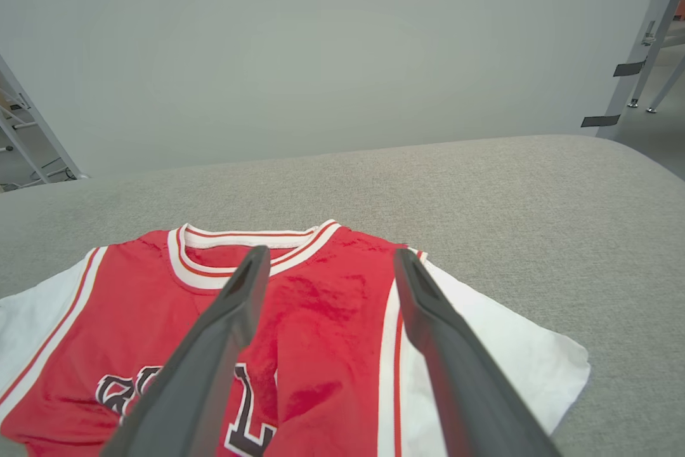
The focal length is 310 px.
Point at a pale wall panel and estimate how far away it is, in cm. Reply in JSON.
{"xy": [295, 77], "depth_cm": 57.6}
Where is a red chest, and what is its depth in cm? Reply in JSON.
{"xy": [125, 298], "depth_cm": 25.8}
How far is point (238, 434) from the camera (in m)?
0.17
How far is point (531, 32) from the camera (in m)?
0.49
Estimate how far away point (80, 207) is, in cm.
40.3
